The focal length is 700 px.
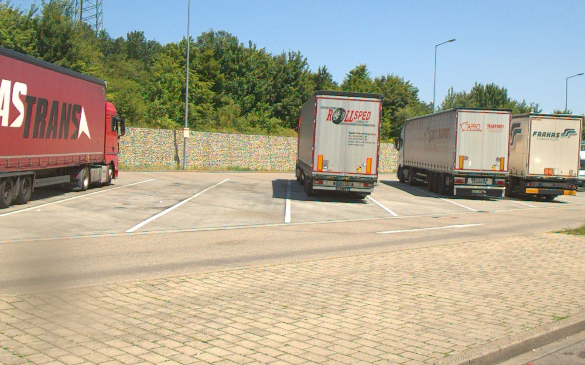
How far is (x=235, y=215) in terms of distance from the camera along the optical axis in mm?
20054

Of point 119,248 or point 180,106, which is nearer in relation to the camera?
point 119,248

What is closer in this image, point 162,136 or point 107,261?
point 107,261

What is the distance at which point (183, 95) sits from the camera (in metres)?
52.2

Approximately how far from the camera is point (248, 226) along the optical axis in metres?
17.6

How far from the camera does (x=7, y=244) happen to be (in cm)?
1307

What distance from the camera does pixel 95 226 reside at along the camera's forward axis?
1623 cm

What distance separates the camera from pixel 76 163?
24.6m

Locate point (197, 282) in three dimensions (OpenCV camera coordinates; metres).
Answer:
(-1.08, 1.08, 8.06)

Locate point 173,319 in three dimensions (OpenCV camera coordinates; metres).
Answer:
(-1.07, 1.17, 6.38)

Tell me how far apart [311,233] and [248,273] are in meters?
6.92

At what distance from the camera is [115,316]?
6359 mm

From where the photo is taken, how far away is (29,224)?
1607cm

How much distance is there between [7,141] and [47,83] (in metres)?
3.48

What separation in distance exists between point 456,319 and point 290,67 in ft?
183

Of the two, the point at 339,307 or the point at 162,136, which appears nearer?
the point at 339,307

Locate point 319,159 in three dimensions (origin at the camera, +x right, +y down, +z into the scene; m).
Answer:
(1.01, -0.84, 26.46)

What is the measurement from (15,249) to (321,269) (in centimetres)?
575

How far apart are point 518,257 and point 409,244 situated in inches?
105

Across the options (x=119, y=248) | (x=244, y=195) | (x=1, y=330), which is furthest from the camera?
(x=244, y=195)

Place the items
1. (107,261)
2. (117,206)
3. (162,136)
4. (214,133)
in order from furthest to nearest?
(214,133)
(162,136)
(117,206)
(107,261)

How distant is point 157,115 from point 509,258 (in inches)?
1642

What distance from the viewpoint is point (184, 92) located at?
5271cm
